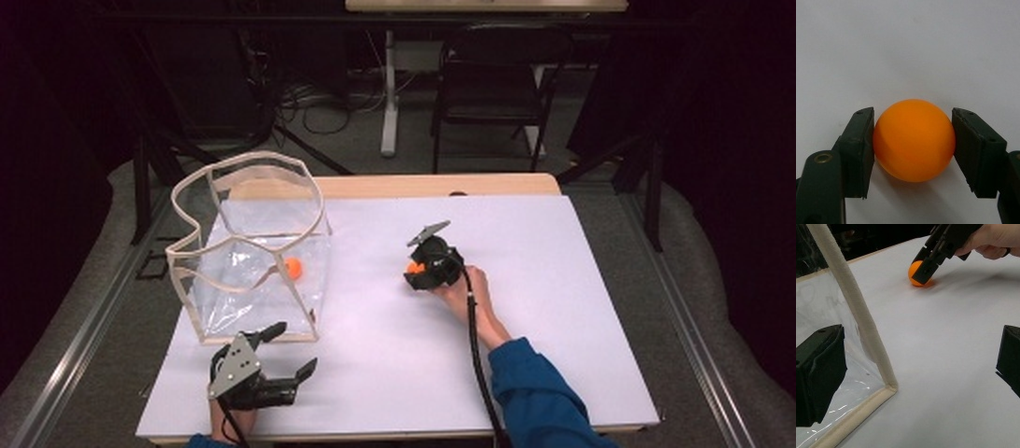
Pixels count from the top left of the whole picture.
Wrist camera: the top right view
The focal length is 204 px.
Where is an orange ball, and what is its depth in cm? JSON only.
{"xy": [914, 140], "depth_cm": 7.3}
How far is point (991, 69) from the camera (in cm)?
14.1
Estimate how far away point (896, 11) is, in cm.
15.4
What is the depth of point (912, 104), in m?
0.08
